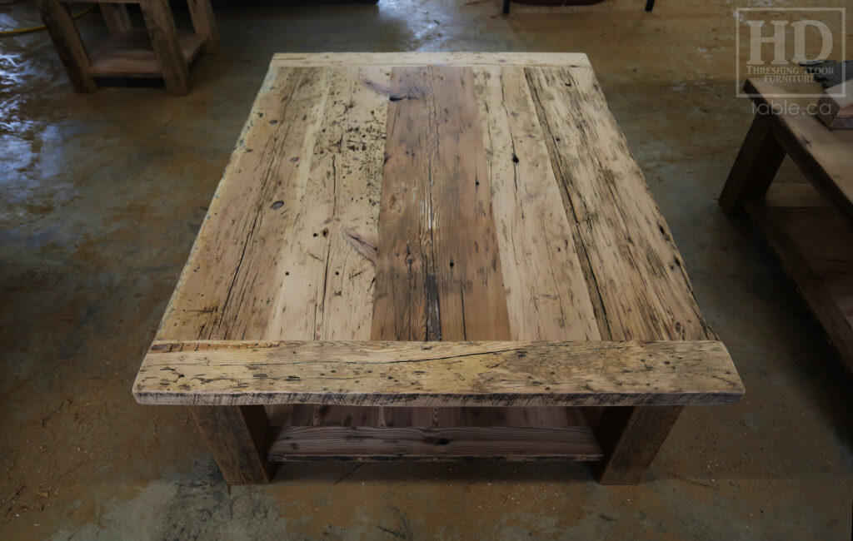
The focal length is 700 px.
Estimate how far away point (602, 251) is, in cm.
132.7
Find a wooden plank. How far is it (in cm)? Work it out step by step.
Pixel: (441, 374)
Edges: (138, 374), (735, 374)
Apparent span = 735 - 138 = 597 px
True span ≈ 97.1 cm
Distance from the camera = focal length * true span / apparent span = 700 * 97.1 / 597 = 113.9 cm
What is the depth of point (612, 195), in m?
1.44
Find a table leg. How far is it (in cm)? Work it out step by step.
Pixel: (752, 166)
Edges: (730, 213), (770, 118)
Apparent span = sqrt((770 - 730)^2 + (213 - 118)^2) = 103 px
True span ≈ 27.8 cm
Distance from the camera = focal length * true span / apparent span = 700 * 27.8 / 103 = 188.9 cm
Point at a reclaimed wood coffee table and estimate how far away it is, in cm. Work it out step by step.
Pixel: (436, 275)
Edges: (184, 270), (687, 283)
Apparent span = sqrt((687 - 184)^2 + (283 - 270)^2) = 503 px
True span ≈ 96.0 cm
Distance from the camera = focal length * true span / apparent span = 700 * 96.0 / 503 = 133.6 cm
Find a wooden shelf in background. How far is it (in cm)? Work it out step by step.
Pixel: (137, 53)
Edges: (92, 62), (204, 43)
Apparent span = sqrt((204 - 92)^2 + (62 - 43)^2) = 114 px
True span ≈ 41.2 cm
Distance from the camera = focal length * true span / apparent span = 700 * 41.2 / 114 = 253.0 cm
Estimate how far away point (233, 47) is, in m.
2.83
